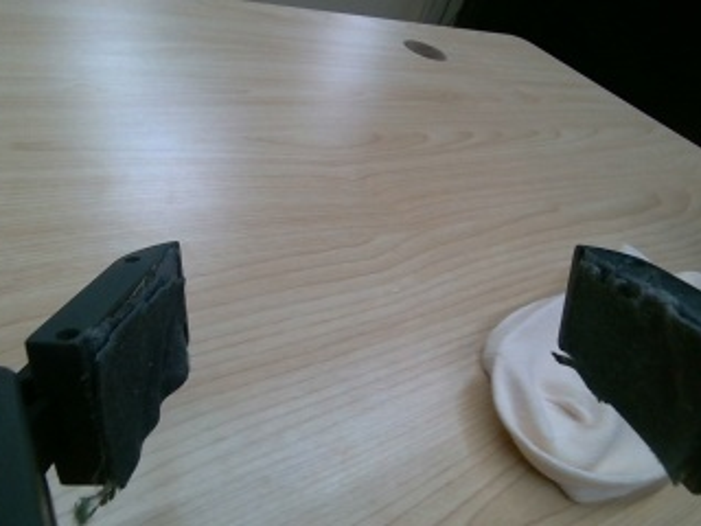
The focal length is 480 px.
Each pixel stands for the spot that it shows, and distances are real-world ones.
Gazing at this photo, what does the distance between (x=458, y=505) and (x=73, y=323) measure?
5.38 inches

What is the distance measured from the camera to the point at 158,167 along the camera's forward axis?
0.761ft

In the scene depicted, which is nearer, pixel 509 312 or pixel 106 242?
pixel 106 242

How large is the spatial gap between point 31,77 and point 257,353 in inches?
8.43

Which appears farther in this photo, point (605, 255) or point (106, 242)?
point (106, 242)

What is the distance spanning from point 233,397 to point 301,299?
54 mm

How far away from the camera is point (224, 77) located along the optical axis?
0.323 metres

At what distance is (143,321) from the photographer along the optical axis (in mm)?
76

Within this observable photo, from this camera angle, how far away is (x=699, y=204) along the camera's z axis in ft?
1.377

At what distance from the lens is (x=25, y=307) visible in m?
0.156

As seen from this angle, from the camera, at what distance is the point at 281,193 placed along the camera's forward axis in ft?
0.810

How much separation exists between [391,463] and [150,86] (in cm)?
25.6

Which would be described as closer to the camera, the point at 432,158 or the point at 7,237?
the point at 7,237

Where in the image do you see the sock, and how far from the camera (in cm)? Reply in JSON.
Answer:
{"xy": [542, 395], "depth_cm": 18.8}

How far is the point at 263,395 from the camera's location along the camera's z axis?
161mm

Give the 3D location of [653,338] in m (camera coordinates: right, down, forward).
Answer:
(0.048, 0.012, 0.077)

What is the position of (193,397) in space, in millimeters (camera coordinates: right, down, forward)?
(-51, 44, 153)

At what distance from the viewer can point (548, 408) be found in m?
0.184
